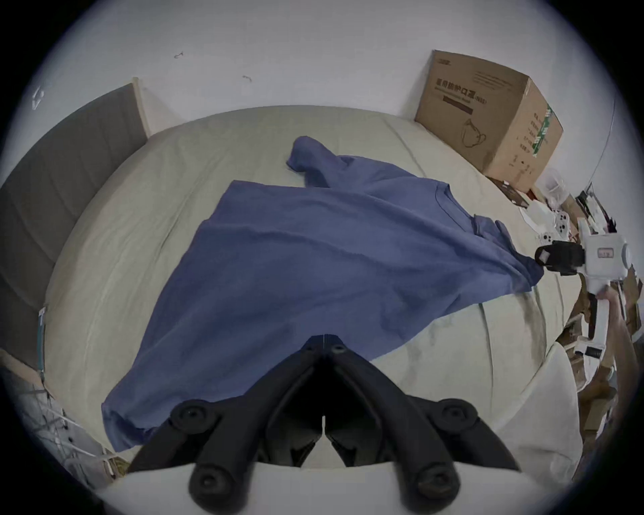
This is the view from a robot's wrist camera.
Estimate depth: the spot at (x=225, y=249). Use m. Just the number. 0.217
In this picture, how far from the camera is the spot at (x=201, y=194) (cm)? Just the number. 28.4
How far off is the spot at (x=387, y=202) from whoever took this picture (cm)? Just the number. 27.3
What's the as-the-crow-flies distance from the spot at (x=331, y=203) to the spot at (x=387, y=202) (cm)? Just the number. 8.7
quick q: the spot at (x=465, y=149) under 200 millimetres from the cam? no
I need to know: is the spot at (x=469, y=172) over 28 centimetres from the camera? yes
